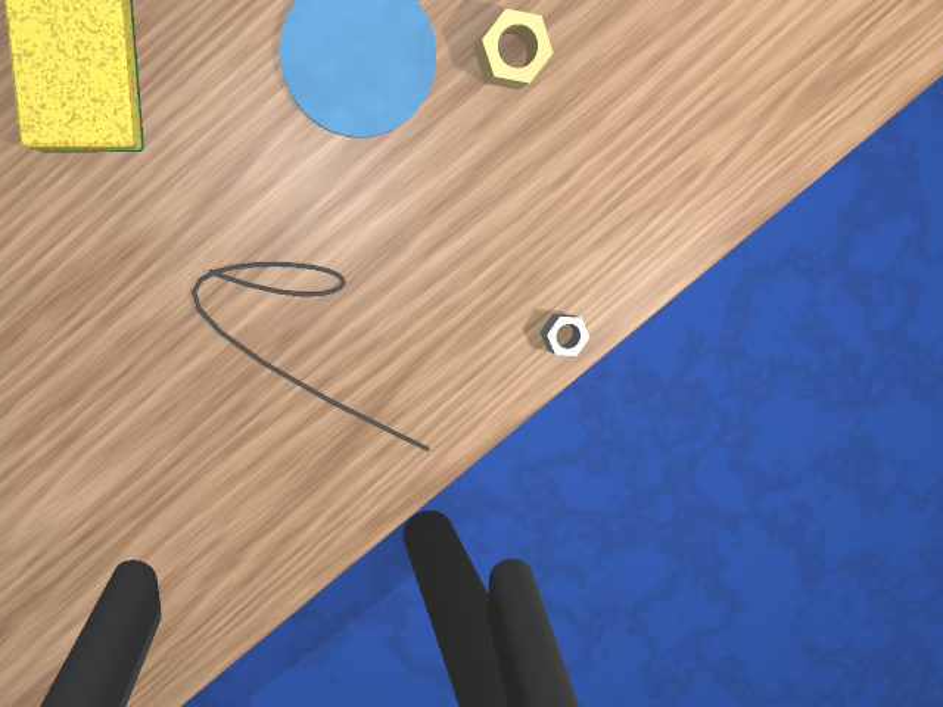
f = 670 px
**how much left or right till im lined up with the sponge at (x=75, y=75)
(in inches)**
left 5.9

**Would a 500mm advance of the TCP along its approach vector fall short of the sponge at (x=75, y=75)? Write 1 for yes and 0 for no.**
0

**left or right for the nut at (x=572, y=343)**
right

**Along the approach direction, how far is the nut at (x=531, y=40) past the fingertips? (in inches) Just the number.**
12.6

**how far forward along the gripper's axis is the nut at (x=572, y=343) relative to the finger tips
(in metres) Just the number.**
0.295

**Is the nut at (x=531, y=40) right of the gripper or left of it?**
right

